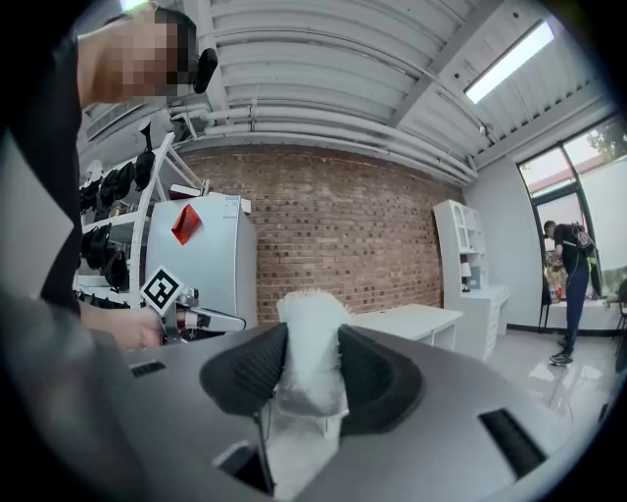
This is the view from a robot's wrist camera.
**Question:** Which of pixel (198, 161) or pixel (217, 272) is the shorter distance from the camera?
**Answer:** Pixel (217, 272).

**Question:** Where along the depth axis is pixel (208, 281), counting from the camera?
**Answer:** 0.55m.

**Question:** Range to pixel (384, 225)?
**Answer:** 1.49m.

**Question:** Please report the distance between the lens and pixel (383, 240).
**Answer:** 1.46m.

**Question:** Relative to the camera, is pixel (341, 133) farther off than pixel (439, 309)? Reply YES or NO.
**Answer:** YES.

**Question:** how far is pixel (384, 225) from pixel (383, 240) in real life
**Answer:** 0.18m.

